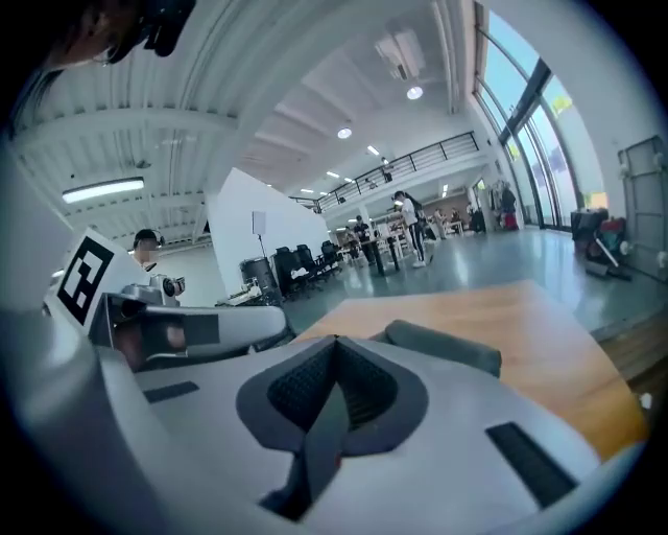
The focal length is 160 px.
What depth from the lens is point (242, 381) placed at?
0.160ft

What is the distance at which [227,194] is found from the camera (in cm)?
265.4

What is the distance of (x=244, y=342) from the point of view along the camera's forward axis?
0.092 metres

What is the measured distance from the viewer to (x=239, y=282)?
266.4cm

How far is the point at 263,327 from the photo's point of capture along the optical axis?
0.104 metres

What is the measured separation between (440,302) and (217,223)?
3.368 metres

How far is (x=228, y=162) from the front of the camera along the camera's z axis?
1744mm

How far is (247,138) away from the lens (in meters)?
1.422

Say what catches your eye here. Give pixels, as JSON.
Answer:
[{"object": "bag", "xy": [444, 347]}]

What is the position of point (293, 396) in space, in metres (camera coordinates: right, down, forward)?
(-0.022, 0.068, 0.064)

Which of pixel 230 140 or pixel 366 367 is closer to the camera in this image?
pixel 366 367

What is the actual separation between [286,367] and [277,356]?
0.010 metres

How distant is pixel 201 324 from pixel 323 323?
71.8cm

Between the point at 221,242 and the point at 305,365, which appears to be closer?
the point at 305,365

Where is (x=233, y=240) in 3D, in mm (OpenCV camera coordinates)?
(-2002, -407, 2679)

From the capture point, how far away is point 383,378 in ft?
0.210

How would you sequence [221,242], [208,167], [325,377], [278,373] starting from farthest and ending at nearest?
[221,242] > [208,167] > [325,377] > [278,373]

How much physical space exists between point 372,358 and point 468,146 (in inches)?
246.99
